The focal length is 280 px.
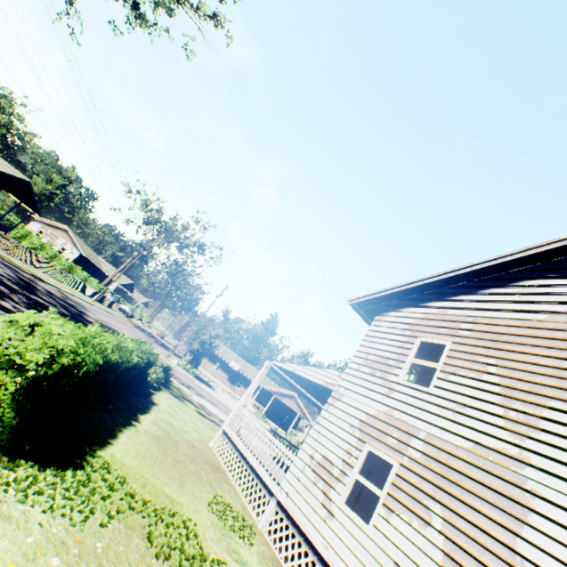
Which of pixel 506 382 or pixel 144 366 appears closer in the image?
pixel 506 382

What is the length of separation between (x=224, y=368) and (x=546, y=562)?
161ft

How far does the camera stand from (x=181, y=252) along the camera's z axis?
53770 mm

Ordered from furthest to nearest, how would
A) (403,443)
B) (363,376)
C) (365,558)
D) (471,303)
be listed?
(363,376)
(471,303)
(403,443)
(365,558)

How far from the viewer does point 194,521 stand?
614 cm

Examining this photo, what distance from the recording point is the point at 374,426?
784 cm

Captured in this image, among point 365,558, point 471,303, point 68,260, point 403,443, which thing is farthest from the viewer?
point 68,260

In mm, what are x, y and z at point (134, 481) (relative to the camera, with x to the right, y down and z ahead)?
(-3115, 4169, 5950)

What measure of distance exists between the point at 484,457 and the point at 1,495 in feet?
26.3

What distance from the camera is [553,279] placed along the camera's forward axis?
7265 millimetres

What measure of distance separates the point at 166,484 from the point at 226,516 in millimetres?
1827

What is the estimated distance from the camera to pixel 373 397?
851 cm

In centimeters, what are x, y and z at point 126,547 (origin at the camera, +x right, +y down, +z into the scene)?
(-234, 395, 423)

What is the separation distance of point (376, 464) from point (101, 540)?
9235 millimetres

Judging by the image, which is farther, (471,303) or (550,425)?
(471,303)

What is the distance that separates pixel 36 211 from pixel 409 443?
155 feet

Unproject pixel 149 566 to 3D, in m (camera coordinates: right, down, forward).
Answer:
(-1.98, 4.20, 4.21)

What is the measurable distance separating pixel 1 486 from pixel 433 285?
10.9m

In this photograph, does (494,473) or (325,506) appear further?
(325,506)

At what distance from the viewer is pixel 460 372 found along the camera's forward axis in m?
7.25

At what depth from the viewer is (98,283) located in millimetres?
42738

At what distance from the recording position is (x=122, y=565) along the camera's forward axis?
12.8ft

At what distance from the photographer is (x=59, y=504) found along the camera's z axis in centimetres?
406
